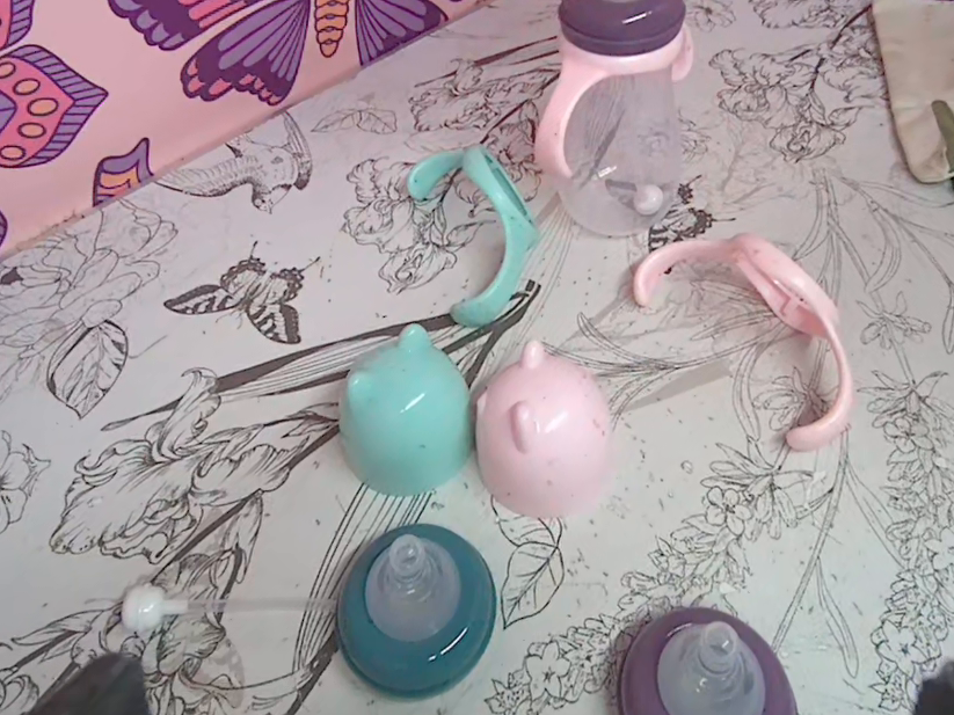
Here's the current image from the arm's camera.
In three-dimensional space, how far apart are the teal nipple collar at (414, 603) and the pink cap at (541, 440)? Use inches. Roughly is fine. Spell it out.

Three inches.

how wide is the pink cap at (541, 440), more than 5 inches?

No.

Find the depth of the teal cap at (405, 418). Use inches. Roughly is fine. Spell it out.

Fourteen inches.

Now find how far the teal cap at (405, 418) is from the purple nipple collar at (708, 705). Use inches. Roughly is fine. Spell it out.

Seven inches.

